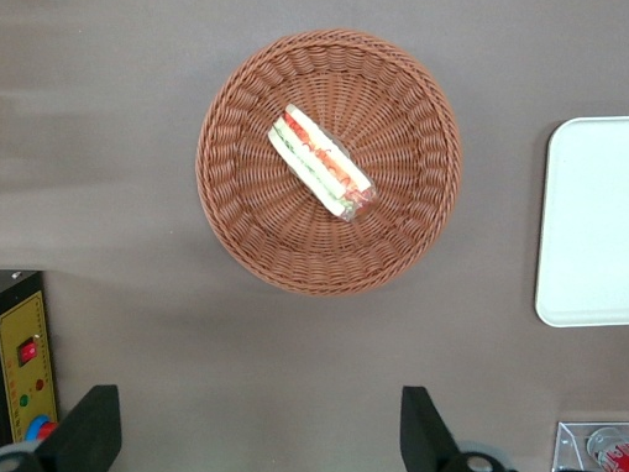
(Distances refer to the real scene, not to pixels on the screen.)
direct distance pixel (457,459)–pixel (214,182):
47.4cm
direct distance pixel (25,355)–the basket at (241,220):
30.3cm
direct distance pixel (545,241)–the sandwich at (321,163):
32.1cm
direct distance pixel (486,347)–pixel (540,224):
17.7cm
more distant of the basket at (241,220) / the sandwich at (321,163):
the basket
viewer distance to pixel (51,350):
63.0cm
